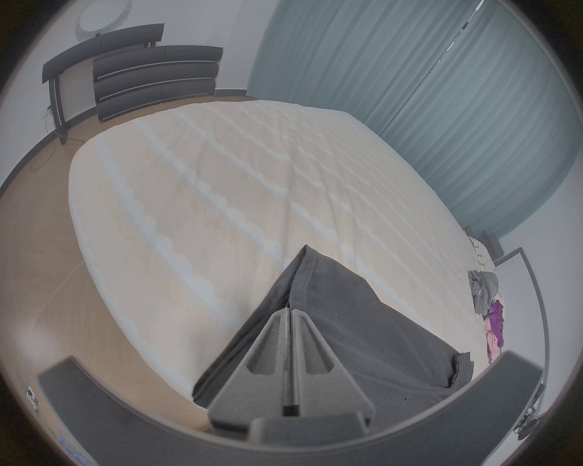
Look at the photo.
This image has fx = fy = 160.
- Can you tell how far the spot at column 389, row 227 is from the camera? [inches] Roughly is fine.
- The spot at column 389, row 227 sits about 12 in away.
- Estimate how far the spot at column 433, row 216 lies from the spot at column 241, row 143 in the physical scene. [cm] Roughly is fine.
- It comes to 75 cm.
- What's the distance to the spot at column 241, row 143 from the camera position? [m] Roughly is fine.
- Estimated at 0.24 m.
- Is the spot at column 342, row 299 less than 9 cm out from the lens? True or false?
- False
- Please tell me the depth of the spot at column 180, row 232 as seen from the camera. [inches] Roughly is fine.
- 5 in, roughly.
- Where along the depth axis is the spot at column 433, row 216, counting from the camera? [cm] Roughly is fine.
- About 52 cm.
